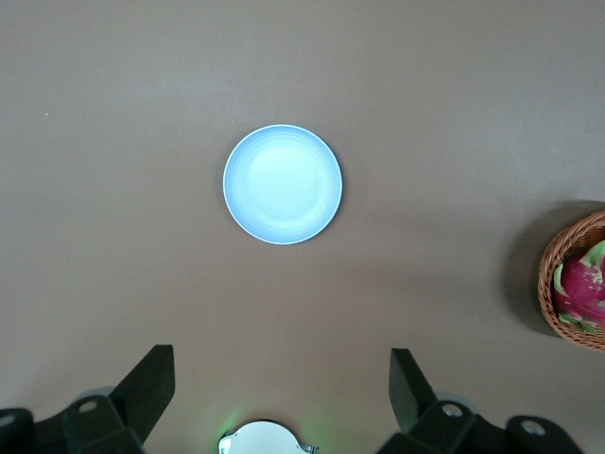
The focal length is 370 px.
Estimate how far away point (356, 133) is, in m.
0.615
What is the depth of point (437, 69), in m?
0.589
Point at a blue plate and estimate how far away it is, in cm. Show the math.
Pixel: (282, 179)
Edges: (282, 125), (282, 244)
Apparent span = 244 - 125 = 119 px
True span ~ 20.2 cm
Depth = focal length * true span / apparent span = 370 * 20.2 / 119 = 62.8 cm
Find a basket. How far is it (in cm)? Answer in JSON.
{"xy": [587, 232], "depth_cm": 58.3}
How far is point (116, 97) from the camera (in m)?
0.627
